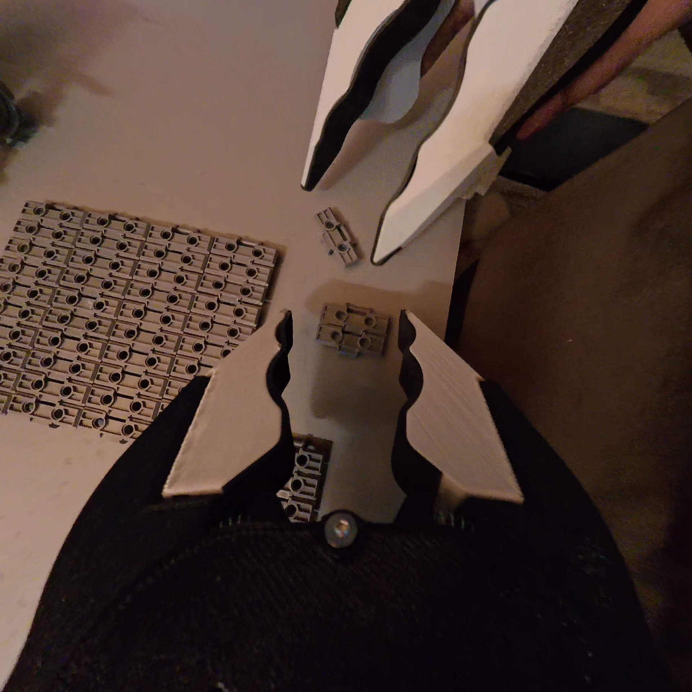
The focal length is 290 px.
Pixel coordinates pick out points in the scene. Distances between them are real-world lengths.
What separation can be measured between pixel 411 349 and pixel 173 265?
14.5 centimetres

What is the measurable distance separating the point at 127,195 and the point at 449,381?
0.22m

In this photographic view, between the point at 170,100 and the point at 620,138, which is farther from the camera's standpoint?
the point at 620,138

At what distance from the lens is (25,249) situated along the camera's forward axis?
16.9cm

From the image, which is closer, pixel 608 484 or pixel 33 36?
pixel 608 484

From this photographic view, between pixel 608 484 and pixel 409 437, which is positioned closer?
pixel 409 437

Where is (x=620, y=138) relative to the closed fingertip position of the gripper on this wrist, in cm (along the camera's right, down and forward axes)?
(26.3, -18.5, 12.6)

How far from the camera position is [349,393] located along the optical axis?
16.2 cm

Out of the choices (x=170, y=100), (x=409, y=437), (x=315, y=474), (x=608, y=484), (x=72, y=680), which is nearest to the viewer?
(x=72, y=680)

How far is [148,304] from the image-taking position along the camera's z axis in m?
0.16

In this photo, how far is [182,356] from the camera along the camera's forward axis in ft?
0.52

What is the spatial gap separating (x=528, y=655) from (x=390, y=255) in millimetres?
139

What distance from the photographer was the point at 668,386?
4.17 inches

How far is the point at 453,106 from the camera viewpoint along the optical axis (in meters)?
0.10

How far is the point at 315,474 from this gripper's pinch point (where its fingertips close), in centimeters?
8.2

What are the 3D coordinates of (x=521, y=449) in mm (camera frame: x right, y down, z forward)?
(43, 25, 71)

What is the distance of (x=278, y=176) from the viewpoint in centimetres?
18.4

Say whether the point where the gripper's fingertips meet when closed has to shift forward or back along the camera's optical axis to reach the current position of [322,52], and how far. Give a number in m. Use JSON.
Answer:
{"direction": "forward", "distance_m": 0.047}

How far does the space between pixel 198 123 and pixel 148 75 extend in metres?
0.05

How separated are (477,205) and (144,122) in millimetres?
228

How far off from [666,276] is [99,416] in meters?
0.27

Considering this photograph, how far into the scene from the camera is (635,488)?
0.350 feet

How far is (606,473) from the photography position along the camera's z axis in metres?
0.11

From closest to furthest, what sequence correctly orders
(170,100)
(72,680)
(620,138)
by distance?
(72,680)
(170,100)
(620,138)

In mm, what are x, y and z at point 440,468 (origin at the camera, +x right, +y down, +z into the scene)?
(22, 28, 67)

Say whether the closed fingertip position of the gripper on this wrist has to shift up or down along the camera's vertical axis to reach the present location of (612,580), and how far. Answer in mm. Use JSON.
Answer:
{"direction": "down", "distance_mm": 54}

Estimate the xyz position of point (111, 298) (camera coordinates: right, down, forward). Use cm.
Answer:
(-13.2, -2.7, 16.3)
